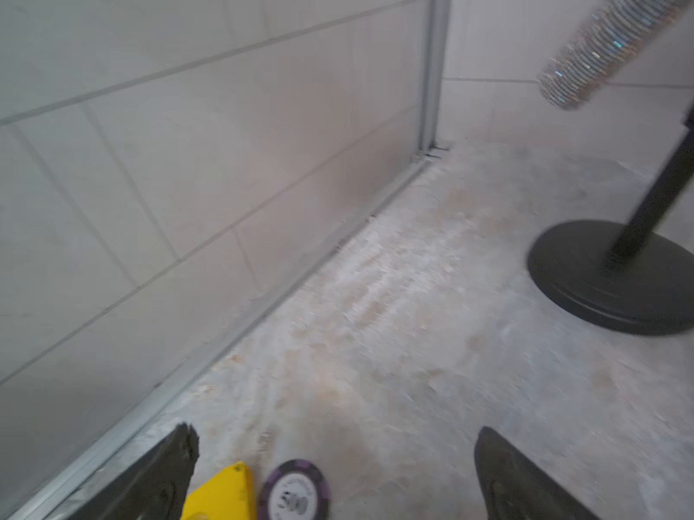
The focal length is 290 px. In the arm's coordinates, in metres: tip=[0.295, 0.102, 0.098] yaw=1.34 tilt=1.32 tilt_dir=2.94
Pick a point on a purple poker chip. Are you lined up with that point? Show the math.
Purple poker chip: pixel (296, 493)
Going straight down, the gripper lands at: (355, 503)
Offset right in the picture ≈ -0.033 m
Offset up in the picture ≈ 0.004 m
Picture right, in the arm's axes = (cos(yaw), sin(yaw)) = (cos(1.34), sin(1.34)) = (0.229, 0.973)
Picture up, in the arm's axes = (-sin(yaw), cos(yaw)) = (-0.973, 0.229)
Move = offset right · picture right + offset up · picture up = -0.033 · (0.229, 0.973) + 0.004 · (-0.973, 0.229) = (-0.011, -0.031) m
Target = tip + move = (0.295, 0.102) + (-0.011, -0.031) = (0.284, 0.071) m
Length of the move = √((-0.011)² + (-0.031)²) = 0.033 m
Lined up (within 0.02 m)? 0.033 ≥ 0.02, so no
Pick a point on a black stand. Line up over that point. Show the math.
Black stand: pixel (618, 278)
Going straight down, the gripper lands at: (355, 503)
Offset right in the picture ≈ 0.214 m
Offset up in the picture ≈ 0.127 m
Picture right, in the arm's axes = (cos(yaw), sin(yaw)) = (cos(1.34), sin(1.34)) = (0.229, 0.973)
Picture up, in the arm's axes = (-sin(yaw), cos(yaw)) = (-0.973, 0.229)
Move = offset right · picture right + offset up · picture up = 0.214 · (0.229, 0.973) + 0.127 · (-0.973, 0.229) = (-0.075, 0.237) m
Target = tip + move = (0.295, 0.102) + (-0.075, 0.237) = (0.220, 0.339) m
Length of the move = √((-0.075)² + 0.237²) = 0.249 m
Lined up to begin with (within 0.02 m)? 0.249 ≥ 0.02, so no
